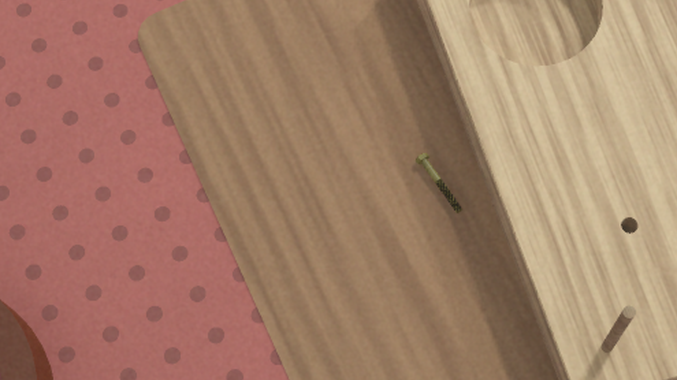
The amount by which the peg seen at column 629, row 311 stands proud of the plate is 5 cm.
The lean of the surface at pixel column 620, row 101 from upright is 90°.
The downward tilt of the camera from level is 71°.
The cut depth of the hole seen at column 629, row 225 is 1 cm.
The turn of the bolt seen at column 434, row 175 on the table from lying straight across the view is 57°.
